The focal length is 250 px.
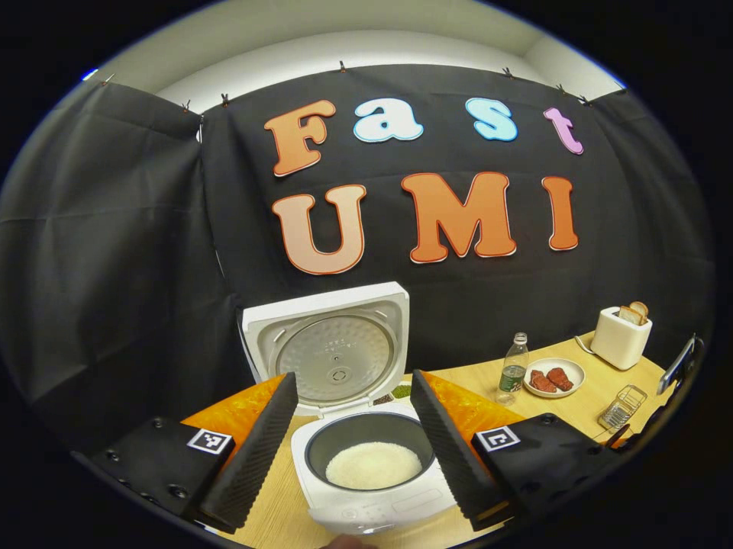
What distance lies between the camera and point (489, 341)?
676mm

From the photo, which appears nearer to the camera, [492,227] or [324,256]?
[492,227]

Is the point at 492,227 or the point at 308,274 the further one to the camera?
the point at 308,274

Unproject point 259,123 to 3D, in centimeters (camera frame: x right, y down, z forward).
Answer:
(-41.0, -68.6, 72.1)

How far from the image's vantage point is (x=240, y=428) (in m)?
0.072

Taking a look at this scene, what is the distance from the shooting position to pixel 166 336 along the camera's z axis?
53.1 centimetres

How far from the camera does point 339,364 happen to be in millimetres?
353

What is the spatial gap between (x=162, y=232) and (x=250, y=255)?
0.364m

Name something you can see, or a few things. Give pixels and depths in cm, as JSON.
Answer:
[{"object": "open rice cooker", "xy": [368, 457], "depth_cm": 34.2}]

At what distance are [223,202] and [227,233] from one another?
0.488ft

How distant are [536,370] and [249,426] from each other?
776mm

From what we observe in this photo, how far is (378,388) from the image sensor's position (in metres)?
0.392

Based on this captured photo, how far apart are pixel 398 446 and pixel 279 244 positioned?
805 millimetres

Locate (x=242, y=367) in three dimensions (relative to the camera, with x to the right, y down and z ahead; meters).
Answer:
(-0.538, 0.467, 0.894)

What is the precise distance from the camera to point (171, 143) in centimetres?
58.2

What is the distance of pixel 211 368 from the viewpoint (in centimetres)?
70.1

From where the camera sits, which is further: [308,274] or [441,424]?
[308,274]

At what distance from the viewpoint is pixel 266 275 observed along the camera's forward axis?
0.876 metres
